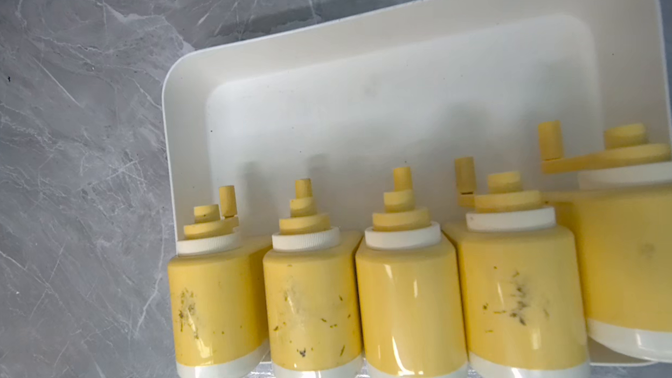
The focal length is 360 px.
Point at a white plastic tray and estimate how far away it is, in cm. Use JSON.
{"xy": [422, 83], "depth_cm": 23.4}
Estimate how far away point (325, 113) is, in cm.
25.1
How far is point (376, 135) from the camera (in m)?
0.242
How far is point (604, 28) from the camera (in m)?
0.201
